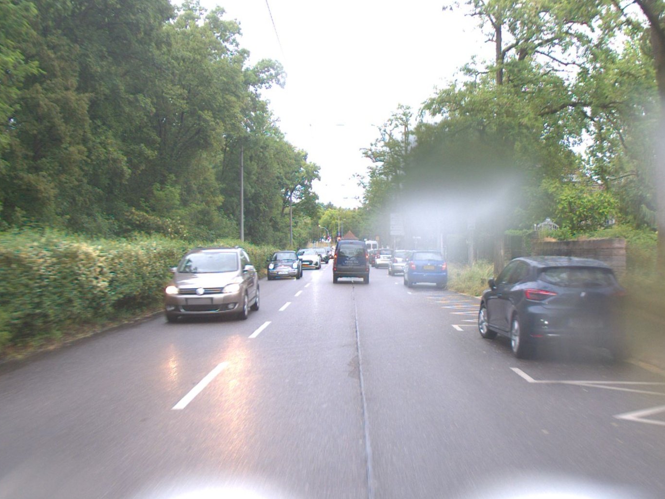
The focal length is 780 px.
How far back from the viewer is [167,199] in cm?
4896

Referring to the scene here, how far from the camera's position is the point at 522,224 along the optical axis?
137 feet

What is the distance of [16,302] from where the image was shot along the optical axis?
11392 mm

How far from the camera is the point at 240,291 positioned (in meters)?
17.3

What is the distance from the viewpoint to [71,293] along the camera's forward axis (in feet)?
45.1

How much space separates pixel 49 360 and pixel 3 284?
1.28 metres

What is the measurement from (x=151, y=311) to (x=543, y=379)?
12.7 metres

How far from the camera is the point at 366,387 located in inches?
342

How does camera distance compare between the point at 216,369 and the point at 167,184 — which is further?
the point at 167,184

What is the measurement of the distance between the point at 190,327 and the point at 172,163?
37543 mm

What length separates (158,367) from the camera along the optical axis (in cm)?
1038

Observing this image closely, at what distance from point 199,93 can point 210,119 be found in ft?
6.14

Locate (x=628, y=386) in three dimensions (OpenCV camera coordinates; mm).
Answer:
(3460, 1529, 8995)

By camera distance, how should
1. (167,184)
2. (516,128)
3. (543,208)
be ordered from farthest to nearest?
(167,184) > (543,208) > (516,128)

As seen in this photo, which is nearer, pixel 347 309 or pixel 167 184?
pixel 347 309

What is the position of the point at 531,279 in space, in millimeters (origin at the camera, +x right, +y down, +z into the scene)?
(2849, 416, 11060)

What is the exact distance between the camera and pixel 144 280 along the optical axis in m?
18.4

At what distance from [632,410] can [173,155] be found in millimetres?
46630

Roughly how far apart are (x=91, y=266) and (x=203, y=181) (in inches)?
2085

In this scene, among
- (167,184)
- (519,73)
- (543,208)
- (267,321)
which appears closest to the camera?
(267,321)

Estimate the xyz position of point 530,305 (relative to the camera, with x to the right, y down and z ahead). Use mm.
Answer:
(2822, 757, 11004)

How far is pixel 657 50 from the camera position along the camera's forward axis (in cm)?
1264

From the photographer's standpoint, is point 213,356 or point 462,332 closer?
point 213,356
